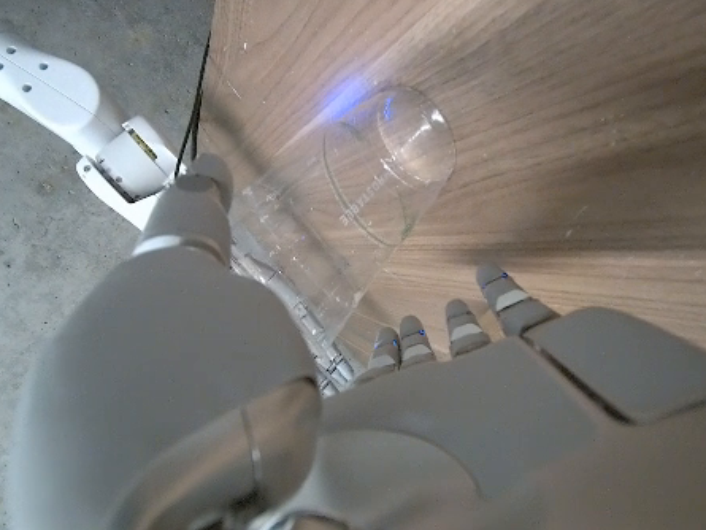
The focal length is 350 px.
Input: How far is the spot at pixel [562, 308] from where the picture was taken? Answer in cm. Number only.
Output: 21.9
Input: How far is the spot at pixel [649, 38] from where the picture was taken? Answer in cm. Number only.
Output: 10.9
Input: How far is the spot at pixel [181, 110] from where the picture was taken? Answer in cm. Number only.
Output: 85.7
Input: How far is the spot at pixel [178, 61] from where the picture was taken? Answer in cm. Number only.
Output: 85.1
